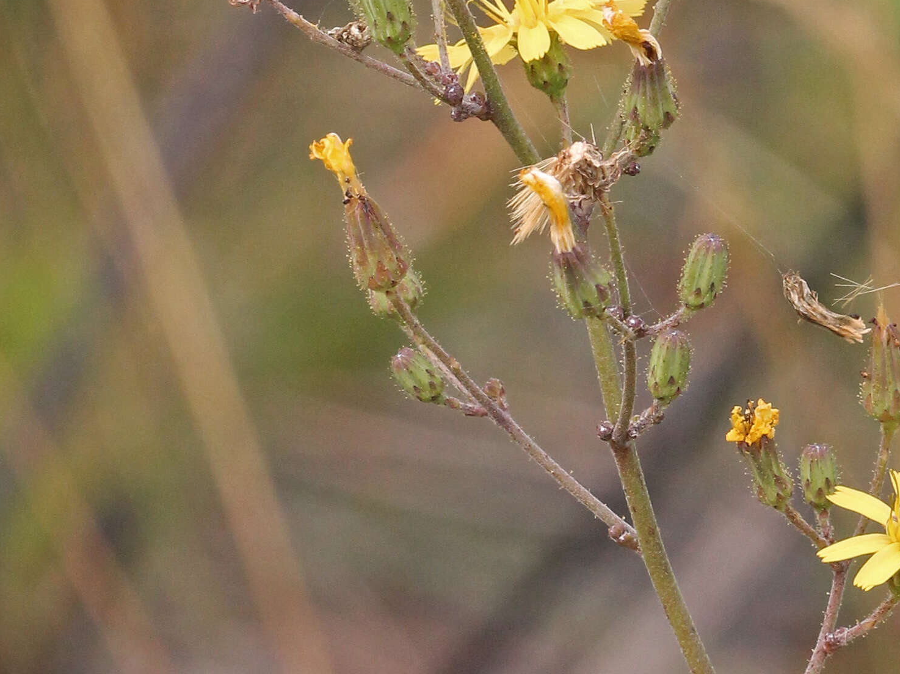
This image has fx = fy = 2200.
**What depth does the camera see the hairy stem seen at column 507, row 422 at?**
0.159 metres.

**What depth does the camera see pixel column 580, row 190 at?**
0.158 metres.

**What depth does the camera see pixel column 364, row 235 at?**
0.164 metres.

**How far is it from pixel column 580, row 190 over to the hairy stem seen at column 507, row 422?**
0.018 metres.

